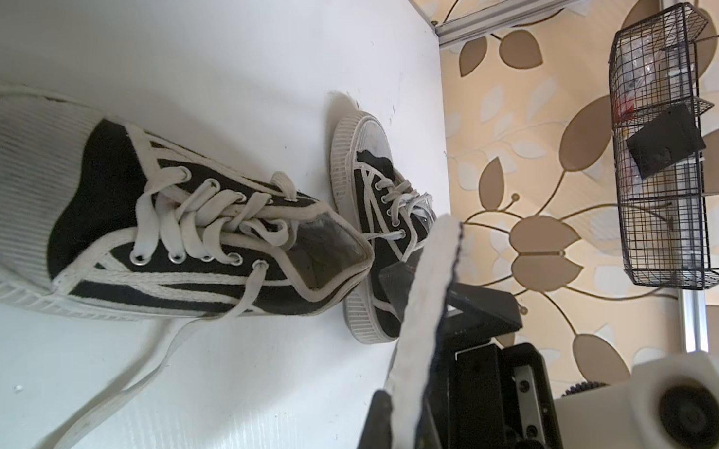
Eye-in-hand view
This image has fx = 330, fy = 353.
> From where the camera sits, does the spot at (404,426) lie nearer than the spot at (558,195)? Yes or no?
Yes.
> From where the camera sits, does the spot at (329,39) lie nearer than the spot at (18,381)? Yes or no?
No.
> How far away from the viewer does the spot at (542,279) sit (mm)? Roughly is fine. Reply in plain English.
The camera is 640 millimetres from the spot at (542,279).
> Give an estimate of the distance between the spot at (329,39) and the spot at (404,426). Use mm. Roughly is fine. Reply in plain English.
My estimate is 383 millimetres.
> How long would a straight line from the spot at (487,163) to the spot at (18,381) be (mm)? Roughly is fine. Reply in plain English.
They're about 709 millimetres apart.
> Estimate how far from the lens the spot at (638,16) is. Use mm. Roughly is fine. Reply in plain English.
It's 522 millimetres away.
